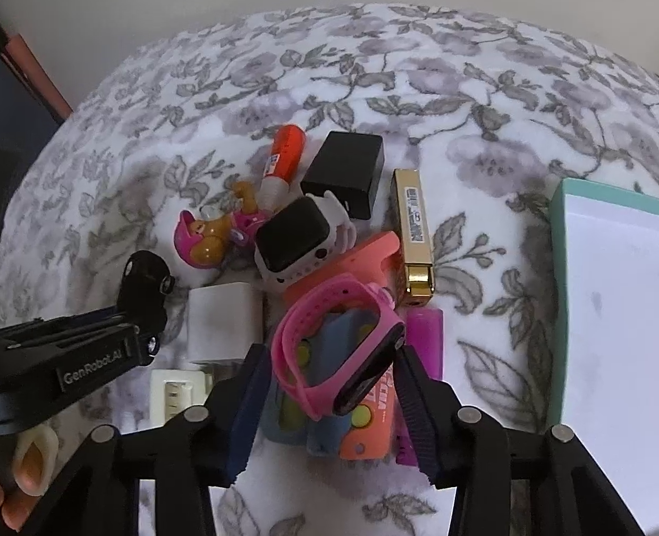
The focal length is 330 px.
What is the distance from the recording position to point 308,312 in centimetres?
15.4

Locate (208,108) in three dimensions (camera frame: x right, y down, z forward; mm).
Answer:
(-133, -174, 310)

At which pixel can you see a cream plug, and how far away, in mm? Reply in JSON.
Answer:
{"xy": [177, 394], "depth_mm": 155}

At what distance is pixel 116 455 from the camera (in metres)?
0.056

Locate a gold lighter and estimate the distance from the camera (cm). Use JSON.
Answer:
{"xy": [416, 237], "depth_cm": 16.9}

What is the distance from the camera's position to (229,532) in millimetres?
136

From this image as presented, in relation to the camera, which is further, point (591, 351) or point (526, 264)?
point (526, 264)

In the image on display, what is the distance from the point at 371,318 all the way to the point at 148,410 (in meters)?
0.160

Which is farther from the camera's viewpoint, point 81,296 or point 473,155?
point 81,296

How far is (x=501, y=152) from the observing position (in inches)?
7.93

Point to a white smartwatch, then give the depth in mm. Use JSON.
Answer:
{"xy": [299, 242], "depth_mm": 153}

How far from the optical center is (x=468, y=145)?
0.210 meters

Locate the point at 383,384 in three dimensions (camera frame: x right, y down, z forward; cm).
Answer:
(2.5, 5.3, 14.1)

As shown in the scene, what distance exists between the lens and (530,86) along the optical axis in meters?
0.224

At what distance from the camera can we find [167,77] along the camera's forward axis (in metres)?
0.392

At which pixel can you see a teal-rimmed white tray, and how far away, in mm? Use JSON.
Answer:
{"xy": [561, 262], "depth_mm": 141}

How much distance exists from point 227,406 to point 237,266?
13.9cm

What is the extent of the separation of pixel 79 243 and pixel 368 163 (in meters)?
0.300

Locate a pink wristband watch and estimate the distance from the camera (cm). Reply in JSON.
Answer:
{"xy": [339, 349], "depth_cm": 14.1}

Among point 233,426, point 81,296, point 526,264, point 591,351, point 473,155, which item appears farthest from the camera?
point 81,296

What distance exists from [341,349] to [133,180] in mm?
284

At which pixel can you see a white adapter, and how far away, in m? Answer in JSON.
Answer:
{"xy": [225, 323], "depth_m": 0.166}

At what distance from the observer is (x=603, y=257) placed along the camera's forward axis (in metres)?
0.151
